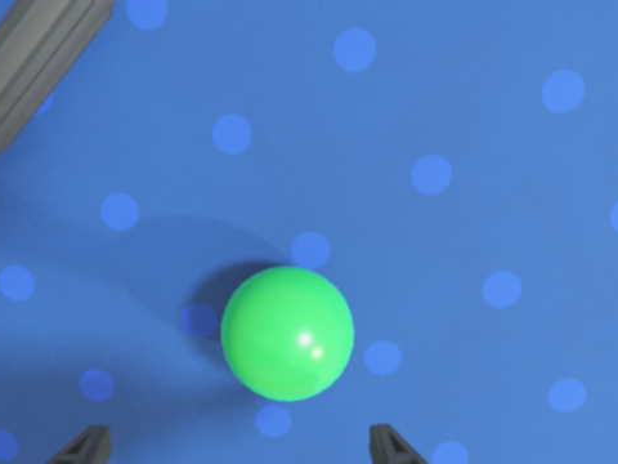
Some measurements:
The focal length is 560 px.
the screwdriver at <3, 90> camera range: 0.153m
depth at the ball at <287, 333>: 0.151m
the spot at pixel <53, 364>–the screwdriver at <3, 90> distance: 0.096m
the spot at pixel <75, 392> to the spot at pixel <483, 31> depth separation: 0.026m
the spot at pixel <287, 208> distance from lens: 0.182m
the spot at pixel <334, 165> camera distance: 0.179m
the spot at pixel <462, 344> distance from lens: 0.193m
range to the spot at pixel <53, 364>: 0.194m
